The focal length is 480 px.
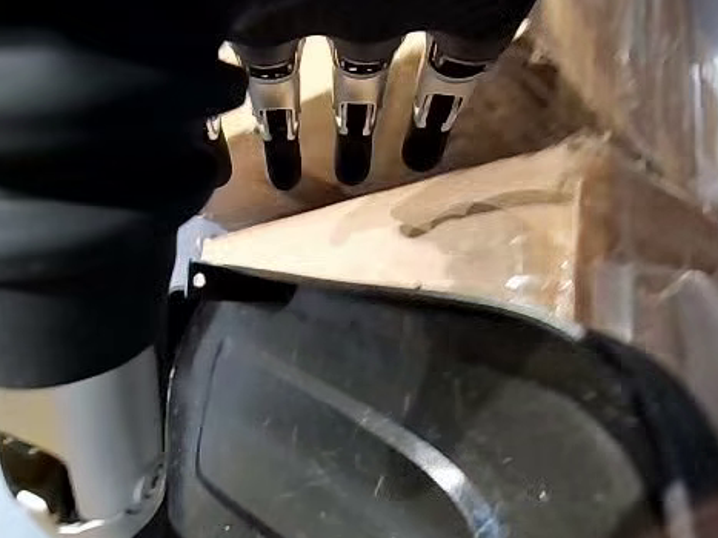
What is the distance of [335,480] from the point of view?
6.64 inches

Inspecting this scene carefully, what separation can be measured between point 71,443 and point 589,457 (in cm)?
10.7

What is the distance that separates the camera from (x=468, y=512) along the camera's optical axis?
0.433 feet

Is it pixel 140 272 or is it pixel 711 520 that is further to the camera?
pixel 711 520

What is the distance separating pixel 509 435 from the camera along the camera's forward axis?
0.131m

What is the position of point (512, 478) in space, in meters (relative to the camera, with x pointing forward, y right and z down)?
(0.127, 0.038, 0.053)

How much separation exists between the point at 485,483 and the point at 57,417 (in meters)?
0.106

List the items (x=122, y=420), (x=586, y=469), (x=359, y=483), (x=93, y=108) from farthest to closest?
(x=359, y=483)
(x=586, y=469)
(x=122, y=420)
(x=93, y=108)

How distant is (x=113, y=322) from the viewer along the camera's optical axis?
0.061m

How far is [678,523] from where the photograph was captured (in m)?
0.107

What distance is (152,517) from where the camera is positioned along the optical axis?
87mm

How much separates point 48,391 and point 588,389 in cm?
11.3

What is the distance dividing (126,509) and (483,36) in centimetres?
10.6

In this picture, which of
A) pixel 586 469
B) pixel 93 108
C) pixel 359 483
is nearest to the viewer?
pixel 93 108

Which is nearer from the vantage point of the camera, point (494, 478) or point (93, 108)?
point (93, 108)

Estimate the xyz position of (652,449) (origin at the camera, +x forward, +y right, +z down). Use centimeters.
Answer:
(11.0, 6.3, 3.9)

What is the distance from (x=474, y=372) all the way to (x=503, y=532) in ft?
0.131

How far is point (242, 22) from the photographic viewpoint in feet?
0.194

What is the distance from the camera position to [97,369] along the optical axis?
0.063 metres

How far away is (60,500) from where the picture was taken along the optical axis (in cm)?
7.5

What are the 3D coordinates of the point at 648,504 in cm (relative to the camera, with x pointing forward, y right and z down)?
(10.8, 6.0, 4.9)

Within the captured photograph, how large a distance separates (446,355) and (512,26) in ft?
0.306

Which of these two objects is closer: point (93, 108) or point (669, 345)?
point (93, 108)
